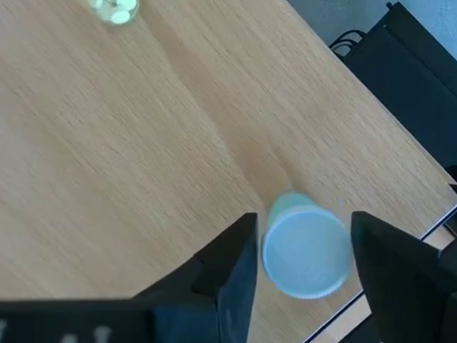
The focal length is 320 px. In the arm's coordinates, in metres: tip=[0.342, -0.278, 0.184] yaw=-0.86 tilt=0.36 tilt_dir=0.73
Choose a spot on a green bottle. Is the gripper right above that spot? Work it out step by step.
Green bottle: pixel (302, 253)
Going straight down, the gripper lands at: (304, 225)
Error right in the picture ≈ -0.002 m
Error up in the picture ≈ -0.008 m
Picture right, in the arm's axes = (cos(yaw), sin(yaw)) = (cos(-0.86), sin(-0.86)) = (0.652, -0.758)
Picture up, in the arm's axes = (-sin(yaw), cos(yaw)) = (0.758, 0.652)
Move = error right · picture right + error up · picture up = -0.002 · (0.652, -0.758) + (-0.008) · (0.758, 0.652) = (-0.007, -0.004) m
New position = tip + move = (0.342, -0.278) + (-0.007, -0.004) = (0.335, -0.282) m
Distance to move = √((-0.007)² + (-0.004)²) = 0.008 m
Lined up (within 0.02 m)? 0.008 < 0.02, so yes
